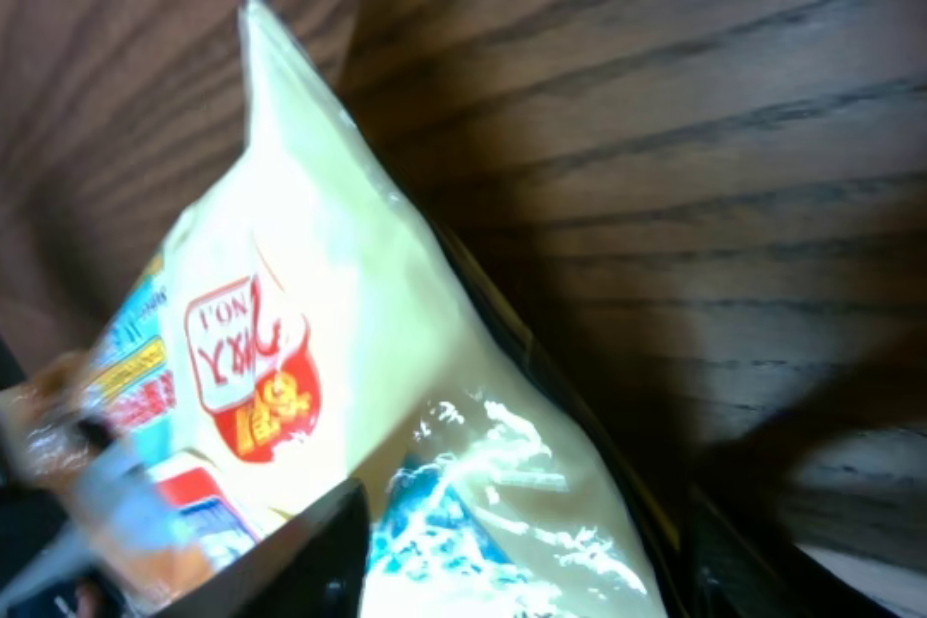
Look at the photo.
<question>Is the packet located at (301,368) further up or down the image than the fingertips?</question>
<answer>The packet located at (301,368) is further up in the image.</answer>
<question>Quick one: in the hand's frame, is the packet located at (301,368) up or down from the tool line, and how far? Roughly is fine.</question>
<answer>The gripper should go 0.02 meters up.</answer>
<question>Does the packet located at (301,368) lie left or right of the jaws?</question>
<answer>Left, as far as I can tell.</answer>
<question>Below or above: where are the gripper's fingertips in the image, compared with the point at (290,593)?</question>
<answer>The gripper's fingertips appear above the point at (290,593) in the image.</answer>
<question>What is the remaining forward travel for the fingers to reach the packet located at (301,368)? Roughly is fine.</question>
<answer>0.01 meters more.</answer>
